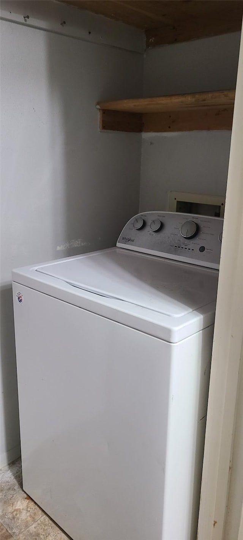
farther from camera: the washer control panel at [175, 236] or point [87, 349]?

The washer control panel at [175, 236].

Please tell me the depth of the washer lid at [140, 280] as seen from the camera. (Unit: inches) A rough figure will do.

100 inches.

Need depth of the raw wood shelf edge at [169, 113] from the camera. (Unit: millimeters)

3229 millimeters.

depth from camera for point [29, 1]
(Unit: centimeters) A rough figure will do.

272 centimeters.

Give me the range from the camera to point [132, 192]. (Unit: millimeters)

3468 millimeters.

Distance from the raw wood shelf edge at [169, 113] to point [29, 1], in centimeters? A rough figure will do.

92 centimeters.

